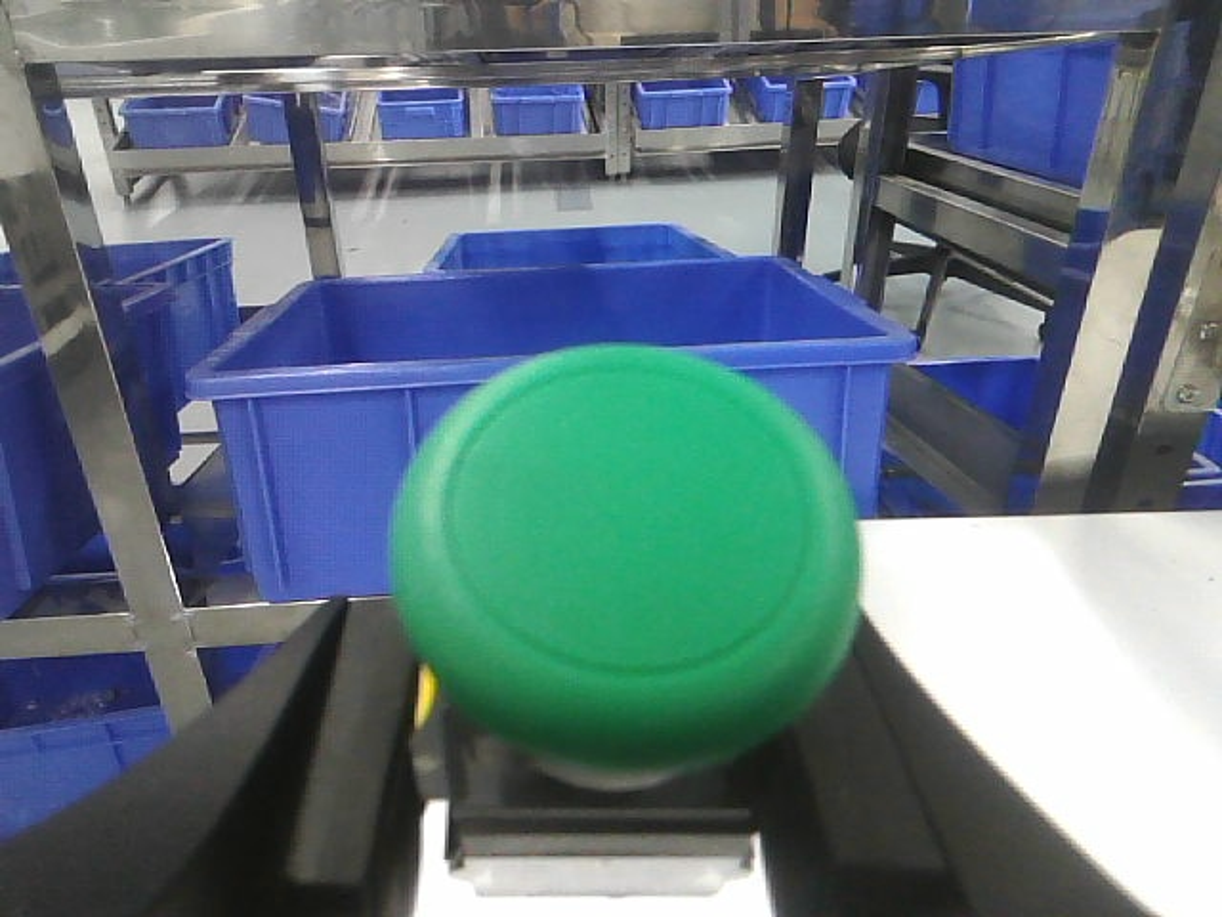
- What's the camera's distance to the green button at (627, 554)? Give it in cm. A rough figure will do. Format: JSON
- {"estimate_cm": 8}
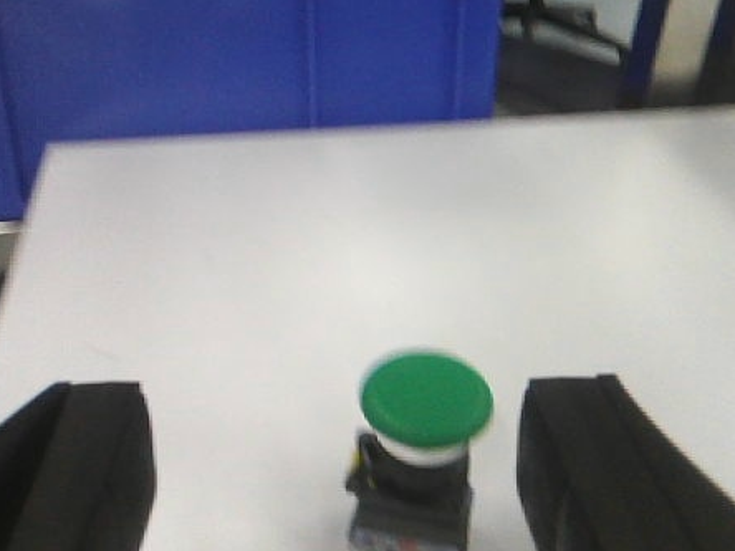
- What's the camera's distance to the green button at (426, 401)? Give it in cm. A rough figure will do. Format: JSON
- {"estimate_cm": 22}
